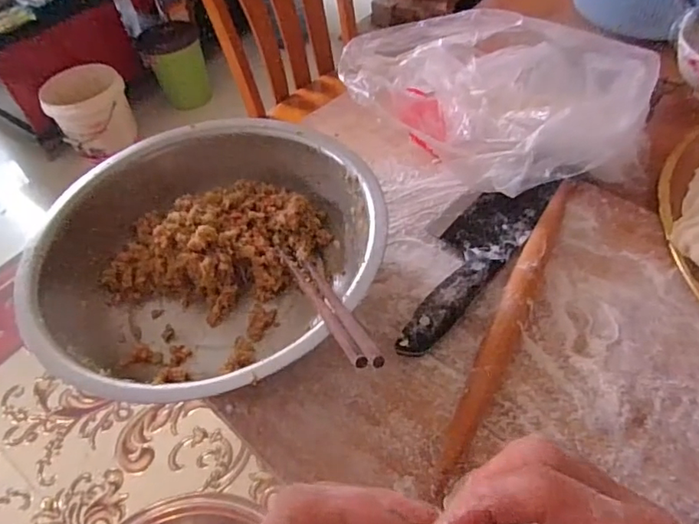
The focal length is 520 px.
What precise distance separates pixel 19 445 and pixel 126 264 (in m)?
1.022

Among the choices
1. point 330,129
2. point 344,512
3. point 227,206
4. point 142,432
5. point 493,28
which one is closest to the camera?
point 344,512

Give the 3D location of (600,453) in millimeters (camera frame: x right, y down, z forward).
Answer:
(170, 130, 350)

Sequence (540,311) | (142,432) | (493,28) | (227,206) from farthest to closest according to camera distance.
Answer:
(142,432) → (493,28) → (227,206) → (540,311)

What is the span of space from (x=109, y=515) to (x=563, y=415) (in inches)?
40.94

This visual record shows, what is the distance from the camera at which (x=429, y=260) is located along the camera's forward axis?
46.7 centimetres

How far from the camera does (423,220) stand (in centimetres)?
49.3

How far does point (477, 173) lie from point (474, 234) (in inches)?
2.35

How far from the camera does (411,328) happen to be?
388 mm

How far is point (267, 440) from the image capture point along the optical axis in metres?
0.371

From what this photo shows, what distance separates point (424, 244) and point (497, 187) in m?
0.082

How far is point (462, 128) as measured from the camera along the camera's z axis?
1.675 ft

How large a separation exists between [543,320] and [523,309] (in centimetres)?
3.3

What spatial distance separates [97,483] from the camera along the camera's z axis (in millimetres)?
1119

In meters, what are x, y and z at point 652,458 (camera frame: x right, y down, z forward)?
(0.202, 0.131, 0.345)

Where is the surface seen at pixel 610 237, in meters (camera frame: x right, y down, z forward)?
(0.236, -0.023, 0.468)

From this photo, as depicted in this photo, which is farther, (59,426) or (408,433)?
(59,426)

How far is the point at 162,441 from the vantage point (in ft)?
3.786

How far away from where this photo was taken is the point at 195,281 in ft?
1.473

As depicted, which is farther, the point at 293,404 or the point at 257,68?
the point at 257,68

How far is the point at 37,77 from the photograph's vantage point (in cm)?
175.4

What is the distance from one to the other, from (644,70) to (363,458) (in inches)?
16.23
